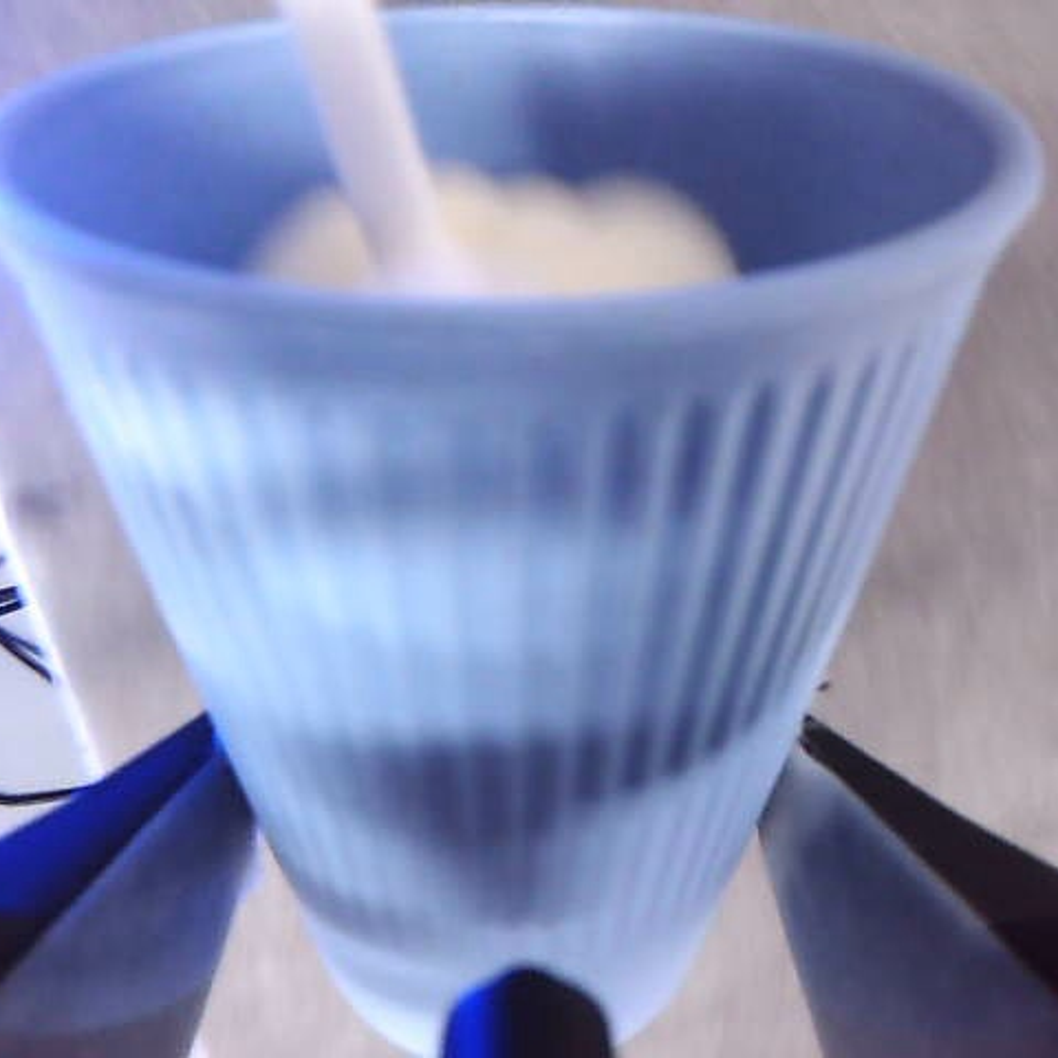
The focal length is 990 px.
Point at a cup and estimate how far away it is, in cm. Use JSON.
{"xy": [516, 574], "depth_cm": 6.8}
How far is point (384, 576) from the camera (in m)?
0.069
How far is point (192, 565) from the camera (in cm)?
7.6
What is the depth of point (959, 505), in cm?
21.9
